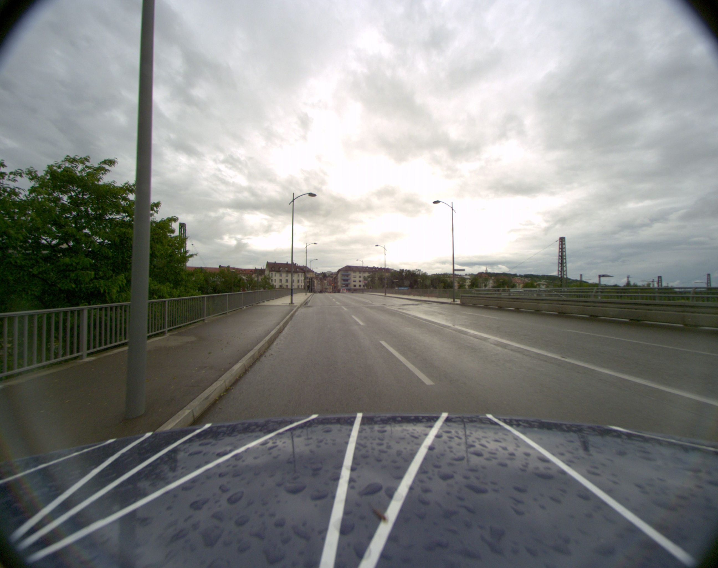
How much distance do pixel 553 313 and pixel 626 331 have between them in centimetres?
383

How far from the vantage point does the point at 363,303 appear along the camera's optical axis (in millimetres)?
21735

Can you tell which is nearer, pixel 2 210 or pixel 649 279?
pixel 2 210

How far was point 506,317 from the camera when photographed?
12.1 metres

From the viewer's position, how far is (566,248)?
1203 inches

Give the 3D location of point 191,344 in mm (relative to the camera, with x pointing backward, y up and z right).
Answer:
(-6714, -1520, -4495)

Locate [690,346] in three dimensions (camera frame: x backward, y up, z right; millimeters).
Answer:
(-6137, -1442, 8039)

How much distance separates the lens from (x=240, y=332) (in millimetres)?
8448

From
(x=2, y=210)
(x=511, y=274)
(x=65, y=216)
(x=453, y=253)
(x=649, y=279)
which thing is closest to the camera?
(x=2, y=210)

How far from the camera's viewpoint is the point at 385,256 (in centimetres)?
4392

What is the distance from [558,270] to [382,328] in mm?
32011

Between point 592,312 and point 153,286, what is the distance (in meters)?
16.1

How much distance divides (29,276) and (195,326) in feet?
15.0

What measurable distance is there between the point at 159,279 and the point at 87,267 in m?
10.9

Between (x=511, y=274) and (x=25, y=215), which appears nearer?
(x=25, y=215)

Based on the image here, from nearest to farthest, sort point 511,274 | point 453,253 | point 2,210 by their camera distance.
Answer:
1. point 2,210
2. point 453,253
3. point 511,274

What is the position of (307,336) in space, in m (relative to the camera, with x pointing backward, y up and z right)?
(-8.56, -1.66, -1.81)

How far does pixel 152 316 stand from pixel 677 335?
48.7 feet

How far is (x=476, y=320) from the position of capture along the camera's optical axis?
11.1 metres

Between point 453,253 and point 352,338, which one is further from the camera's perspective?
point 453,253

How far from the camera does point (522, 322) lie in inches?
408

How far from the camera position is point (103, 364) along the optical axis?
16.4ft

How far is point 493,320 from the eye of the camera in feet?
36.8
